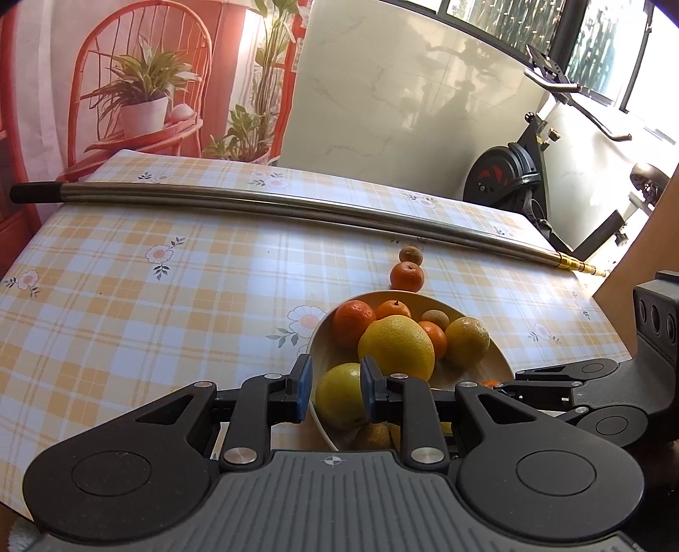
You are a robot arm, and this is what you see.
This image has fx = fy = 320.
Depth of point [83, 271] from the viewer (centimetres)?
Roughly 25.8 centimetres
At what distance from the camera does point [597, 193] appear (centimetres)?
Roughly 95.9 centimetres
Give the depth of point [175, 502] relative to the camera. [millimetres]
Roughly 43 millimetres
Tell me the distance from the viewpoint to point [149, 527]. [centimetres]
Roughly 3.6 centimetres
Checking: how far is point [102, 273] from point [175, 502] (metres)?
Roughly 0.309 metres
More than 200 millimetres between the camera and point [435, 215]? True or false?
True
